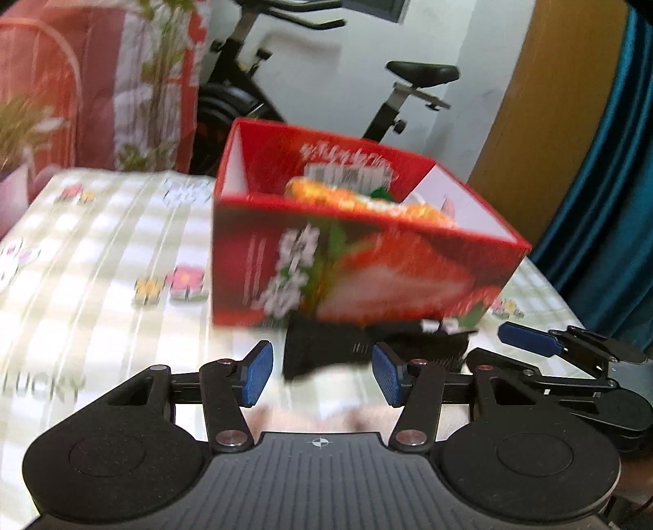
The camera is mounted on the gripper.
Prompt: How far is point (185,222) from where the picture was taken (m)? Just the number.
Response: 0.364

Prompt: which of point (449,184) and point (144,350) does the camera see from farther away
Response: point (449,184)

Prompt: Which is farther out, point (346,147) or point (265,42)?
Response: point (265,42)

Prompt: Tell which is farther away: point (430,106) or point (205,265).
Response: point (430,106)

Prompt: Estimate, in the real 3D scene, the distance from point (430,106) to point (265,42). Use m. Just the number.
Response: 0.738

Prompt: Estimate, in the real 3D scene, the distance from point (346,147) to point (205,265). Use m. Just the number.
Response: 0.245

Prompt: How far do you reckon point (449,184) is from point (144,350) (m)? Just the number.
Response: 0.423

